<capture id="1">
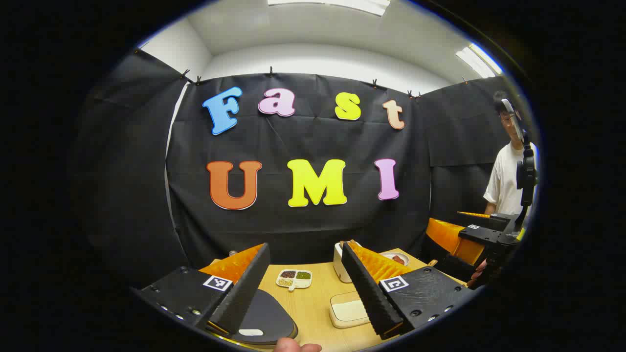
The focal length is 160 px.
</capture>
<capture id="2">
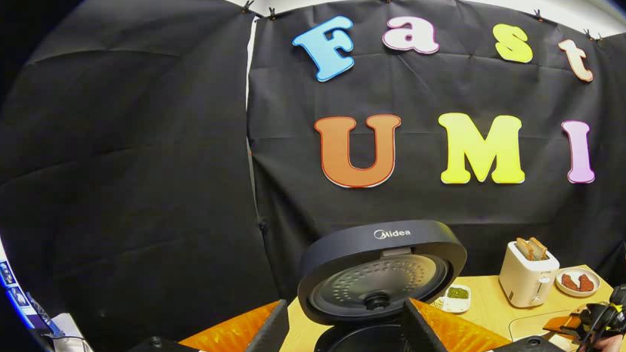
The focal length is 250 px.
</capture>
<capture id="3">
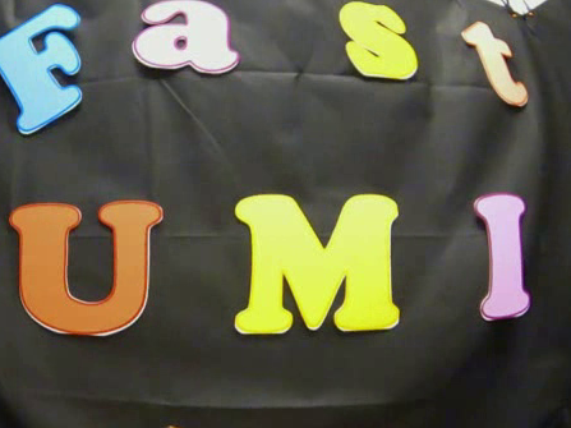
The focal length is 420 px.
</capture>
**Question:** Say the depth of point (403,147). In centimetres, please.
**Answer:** 82.1 centimeters.

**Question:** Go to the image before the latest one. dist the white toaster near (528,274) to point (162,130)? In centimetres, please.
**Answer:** 114.3 centimeters.

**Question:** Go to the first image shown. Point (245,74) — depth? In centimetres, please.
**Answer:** 82.6 centimeters.

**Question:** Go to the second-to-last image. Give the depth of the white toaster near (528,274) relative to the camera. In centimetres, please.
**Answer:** 37.3 centimeters.

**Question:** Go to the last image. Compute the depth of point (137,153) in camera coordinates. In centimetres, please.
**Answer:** 75.6 centimeters.

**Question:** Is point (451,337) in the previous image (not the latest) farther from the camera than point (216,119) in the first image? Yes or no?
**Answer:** No.

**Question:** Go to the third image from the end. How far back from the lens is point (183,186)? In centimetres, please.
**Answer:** 65.3 centimeters.

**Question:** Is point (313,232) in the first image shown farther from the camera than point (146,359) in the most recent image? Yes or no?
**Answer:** Yes.

